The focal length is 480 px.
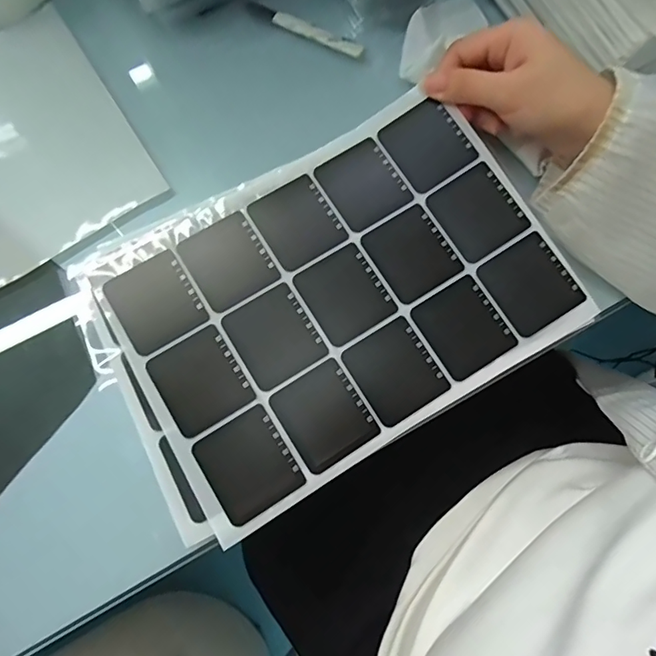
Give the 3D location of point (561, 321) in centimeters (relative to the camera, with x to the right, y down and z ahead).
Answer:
(15.0, -0.4, 30.4)

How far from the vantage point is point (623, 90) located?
266 millimetres

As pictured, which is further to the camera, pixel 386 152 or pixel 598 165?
pixel 386 152

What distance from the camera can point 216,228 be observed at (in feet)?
1.049

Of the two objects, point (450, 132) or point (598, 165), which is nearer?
point (598, 165)

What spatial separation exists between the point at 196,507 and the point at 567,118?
322mm

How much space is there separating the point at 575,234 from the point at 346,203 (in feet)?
0.502

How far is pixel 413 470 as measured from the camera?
43.0cm

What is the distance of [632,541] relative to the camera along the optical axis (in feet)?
0.763

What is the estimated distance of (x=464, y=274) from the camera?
313mm

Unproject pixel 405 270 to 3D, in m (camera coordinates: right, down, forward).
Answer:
(0.051, -0.038, 0.313)

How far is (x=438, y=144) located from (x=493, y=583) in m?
0.279

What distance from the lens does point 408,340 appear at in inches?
11.96

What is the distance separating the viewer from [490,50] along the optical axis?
309 millimetres

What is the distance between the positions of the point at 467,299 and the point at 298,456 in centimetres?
14.7

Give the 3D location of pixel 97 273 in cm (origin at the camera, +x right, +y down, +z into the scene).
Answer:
(-14.9, -3.5, 31.2)

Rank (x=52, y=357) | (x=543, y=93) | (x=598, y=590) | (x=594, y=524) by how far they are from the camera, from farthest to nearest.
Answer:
(x=52, y=357) → (x=543, y=93) → (x=594, y=524) → (x=598, y=590)

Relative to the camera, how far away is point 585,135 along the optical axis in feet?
0.964

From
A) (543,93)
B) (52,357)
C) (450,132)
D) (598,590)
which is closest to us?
(598,590)

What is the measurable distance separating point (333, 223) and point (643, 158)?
188 mm

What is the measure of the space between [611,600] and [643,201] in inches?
8.80

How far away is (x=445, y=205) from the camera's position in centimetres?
32.1
